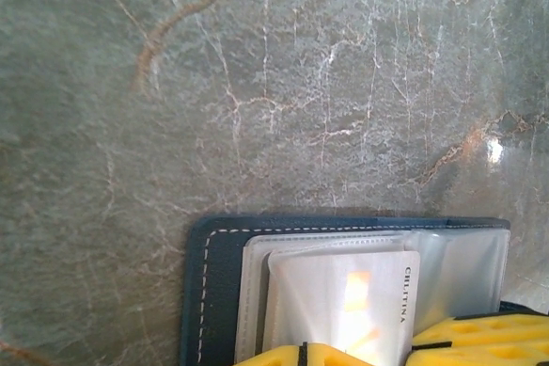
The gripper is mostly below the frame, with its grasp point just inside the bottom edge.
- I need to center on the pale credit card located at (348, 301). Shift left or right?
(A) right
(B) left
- (A) right
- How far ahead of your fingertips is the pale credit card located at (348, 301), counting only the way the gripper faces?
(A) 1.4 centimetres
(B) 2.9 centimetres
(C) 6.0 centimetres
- (A) 1.4 centimetres
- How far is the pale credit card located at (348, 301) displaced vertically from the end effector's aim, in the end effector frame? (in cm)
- up by 0.9 centimetres
